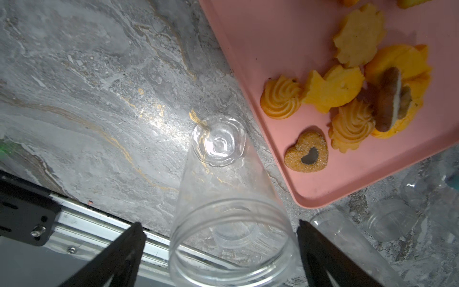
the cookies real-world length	5.7 cm
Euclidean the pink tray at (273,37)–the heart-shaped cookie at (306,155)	11.9 cm
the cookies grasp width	3.2 cm
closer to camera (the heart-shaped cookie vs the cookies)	the cookies
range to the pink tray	14.2 cm
